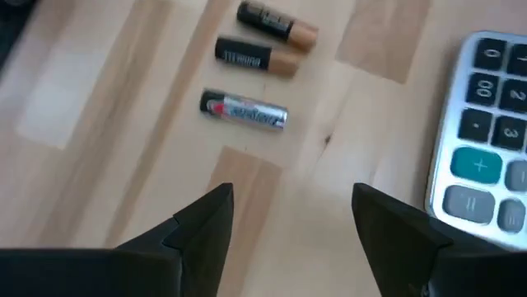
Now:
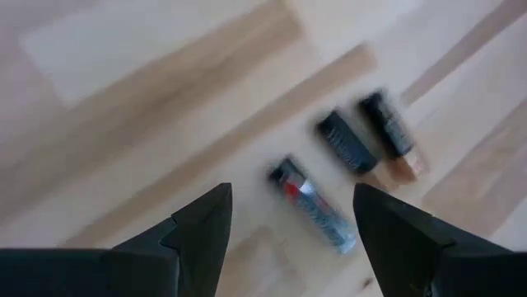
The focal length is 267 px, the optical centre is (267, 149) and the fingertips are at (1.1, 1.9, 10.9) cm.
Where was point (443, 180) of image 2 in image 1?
[347, 27]
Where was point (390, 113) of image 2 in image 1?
[260, 9]
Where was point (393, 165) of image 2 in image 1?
[289, 45]
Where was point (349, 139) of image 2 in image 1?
[241, 48]
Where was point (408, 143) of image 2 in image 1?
[288, 20]
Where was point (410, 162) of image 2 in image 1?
[299, 34]
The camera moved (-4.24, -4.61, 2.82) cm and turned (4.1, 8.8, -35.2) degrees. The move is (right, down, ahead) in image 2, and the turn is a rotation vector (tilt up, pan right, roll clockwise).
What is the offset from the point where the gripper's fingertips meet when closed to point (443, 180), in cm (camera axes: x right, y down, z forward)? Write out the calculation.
In image 1: (347, 27)
Lens distortion: small
With the camera's turn undone = (347, 27) rotated by (-4.1, -8.8, 35.2) degrees = (351, 105)
Disparity in x = 351 - 443 = -92 px
Pixels from centre = 351 - 267 = 84 px
Depth = (focal length × move right - pixels from centre × move ahead) / disparity = (267 × (-4.24) - 84 × 2.82) / (-92) = (-1132.08 - 236.88) / (-92) = -1368.96 / (-92) = 14.9 cm
Right of the camera = (x - centre x) × depth / focal length = (443 - 267) × 14.9 / 267 = 9.8 cm
Down from the camera = (y - centre y) × depth / focal length = (180 - 149) × 14.9 / 267 = 1.7 cm
From the fingertips = (right, down, depth) - fingertips = (9.8, 1.7, 14.9) - (1.1, 1.9, 10.9) = (8.7, -0.2, 4.0) cm
Is that point where the fingertips would close? no
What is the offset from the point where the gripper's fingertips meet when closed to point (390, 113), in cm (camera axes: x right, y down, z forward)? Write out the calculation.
In image 1: (260, 9)
Lens distortion: small
With the camera's turn undone = (260, 9) rotated by (-4.1, -8.8, 35.2) degrees = (296, 41)
Disparity in x = 296 - 390 = -94 px
Pixels from centre = 296 - 267 = 29 px
Depth = (focal length × move right - pixels from centre × move ahead) / disparity = (267 × (-4.24) - 29 × 2.82) / (-94) = (-1132.08 - 81.78) / (-94) = -1213.86 / (-94) = 12.9 cm
Right of the camera = (x - centre x) × depth / focal length = (390 - 267) × 12.9 / 267 = 5.9 cm
Down from the camera = (y - centre y) × depth / focal length = (113 - 149) × 12.9 / 267 = -1.7 cm
From the fingertips = (right, down, depth) - fingertips = (5.9, -1.7, 12.9) - (1.1, 1.9, 10.9) = (4.8, -3.6, 2.0) cm
Is that point where the fingertips would close? no
